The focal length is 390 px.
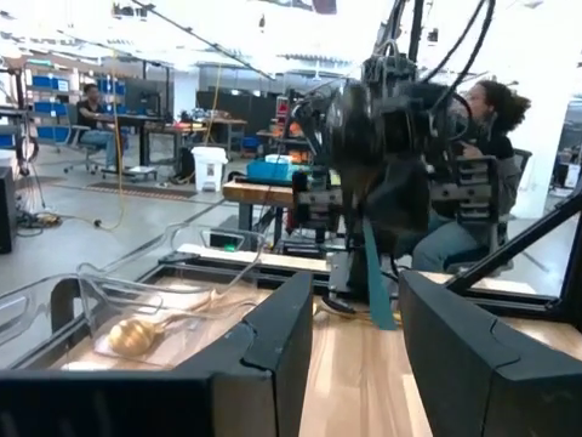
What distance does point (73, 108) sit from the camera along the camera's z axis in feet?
16.855

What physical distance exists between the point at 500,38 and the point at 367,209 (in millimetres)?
5277

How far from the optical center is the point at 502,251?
63.6cm

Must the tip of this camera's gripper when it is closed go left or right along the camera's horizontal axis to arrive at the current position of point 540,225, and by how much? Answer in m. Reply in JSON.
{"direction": "right", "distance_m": 0.395}

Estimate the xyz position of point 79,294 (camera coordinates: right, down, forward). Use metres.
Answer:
(-0.278, 0.100, 0.539)

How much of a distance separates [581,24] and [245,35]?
3.903 m

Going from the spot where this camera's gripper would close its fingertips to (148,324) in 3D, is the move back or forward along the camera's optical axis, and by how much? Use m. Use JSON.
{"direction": "forward", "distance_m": 0.410}

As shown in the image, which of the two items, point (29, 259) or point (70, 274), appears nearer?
point (70, 274)

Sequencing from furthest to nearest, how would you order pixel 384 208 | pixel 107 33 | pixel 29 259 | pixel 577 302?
pixel 107 33, pixel 29 259, pixel 577 302, pixel 384 208

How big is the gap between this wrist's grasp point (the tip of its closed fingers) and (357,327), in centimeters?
51.6

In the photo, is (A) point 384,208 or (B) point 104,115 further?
(B) point 104,115

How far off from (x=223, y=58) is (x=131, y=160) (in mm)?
1811

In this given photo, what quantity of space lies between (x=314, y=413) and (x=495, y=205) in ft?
0.917

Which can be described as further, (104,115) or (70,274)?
(104,115)

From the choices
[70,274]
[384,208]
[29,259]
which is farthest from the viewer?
[29,259]

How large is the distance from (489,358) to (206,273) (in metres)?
0.695

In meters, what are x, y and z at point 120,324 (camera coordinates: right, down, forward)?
(-0.215, 0.135, 0.516)

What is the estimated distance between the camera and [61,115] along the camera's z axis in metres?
5.151

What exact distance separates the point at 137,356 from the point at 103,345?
0.162ft

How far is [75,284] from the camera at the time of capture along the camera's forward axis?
20.82 inches

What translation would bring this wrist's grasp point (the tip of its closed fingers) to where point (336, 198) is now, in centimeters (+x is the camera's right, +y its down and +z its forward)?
(2.5, -3.9, 26.7)

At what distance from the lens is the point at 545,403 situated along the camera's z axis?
45mm

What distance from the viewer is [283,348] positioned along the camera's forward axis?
6.4 cm

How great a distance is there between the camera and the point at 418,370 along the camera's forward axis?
0.290ft

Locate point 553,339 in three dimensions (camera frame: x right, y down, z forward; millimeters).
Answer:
(417, 192, 584)

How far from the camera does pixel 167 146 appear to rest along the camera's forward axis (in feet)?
18.190

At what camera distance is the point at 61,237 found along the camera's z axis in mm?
3393
